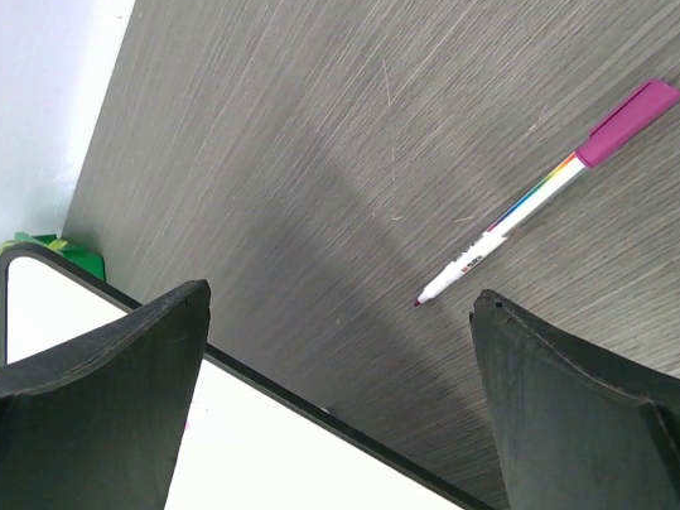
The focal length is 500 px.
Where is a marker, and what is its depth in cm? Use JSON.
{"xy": [655, 97], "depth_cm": 19.0}
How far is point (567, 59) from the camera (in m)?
0.220
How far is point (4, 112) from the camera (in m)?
0.608
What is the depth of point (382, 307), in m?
0.321
